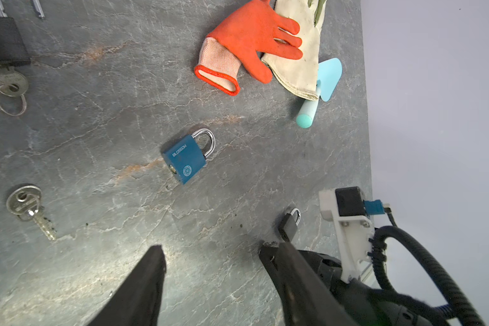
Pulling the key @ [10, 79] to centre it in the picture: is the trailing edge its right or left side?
left
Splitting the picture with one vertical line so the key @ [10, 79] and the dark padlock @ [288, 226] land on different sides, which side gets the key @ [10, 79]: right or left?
left
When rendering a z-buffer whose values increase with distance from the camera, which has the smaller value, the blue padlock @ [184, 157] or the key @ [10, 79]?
the key
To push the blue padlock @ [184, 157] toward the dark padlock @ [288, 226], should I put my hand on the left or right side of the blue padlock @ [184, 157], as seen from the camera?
left
